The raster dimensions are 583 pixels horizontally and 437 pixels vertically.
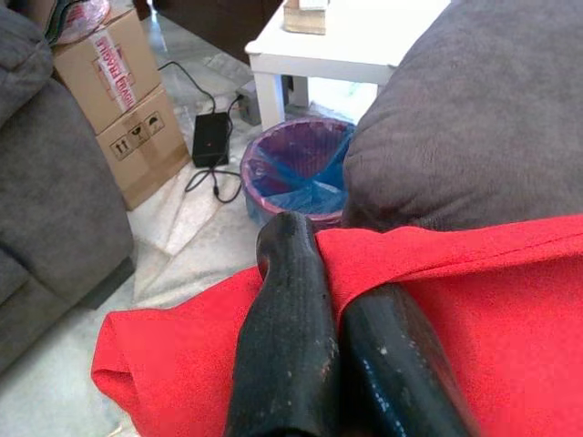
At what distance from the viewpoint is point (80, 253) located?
663 millimetres

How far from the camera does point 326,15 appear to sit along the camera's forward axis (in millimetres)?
789

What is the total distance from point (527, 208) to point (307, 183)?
485 mm

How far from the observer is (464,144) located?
26.9 centimetres

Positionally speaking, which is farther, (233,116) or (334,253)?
(233,116)

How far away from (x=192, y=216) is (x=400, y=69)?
0.683 metres

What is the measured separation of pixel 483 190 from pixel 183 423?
0.814 feet

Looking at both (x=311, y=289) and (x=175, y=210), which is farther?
(x=175, y=210)

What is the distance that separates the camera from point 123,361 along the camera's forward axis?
0.282ft

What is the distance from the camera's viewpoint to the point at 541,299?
0.086 metres

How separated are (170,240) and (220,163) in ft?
0.862

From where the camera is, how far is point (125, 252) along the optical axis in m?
0.756

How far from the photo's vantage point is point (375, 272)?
6.6 centimetres

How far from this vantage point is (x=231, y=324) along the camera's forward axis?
8.9 centimetres

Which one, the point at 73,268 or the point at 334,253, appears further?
the point at 73,268

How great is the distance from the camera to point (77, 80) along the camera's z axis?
0.699 m

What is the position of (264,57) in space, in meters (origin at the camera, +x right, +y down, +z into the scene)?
(-0.061, -0.337, 0.775)

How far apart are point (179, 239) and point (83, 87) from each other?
1.234 ft

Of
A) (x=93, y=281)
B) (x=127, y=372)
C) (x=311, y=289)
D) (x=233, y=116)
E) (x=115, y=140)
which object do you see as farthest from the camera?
(x=233, y=116)

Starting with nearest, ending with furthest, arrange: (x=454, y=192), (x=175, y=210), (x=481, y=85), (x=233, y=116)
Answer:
1. (x=454, y=192)
2. (x=481, y=85)
3. (x=175, y=210)
4. (x=233, y=116)

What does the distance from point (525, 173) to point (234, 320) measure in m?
0.250

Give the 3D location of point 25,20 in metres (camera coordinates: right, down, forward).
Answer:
(-0.351, -0.260, 0.484)

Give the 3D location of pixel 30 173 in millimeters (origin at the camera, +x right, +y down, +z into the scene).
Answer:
(-381, -65, 533)
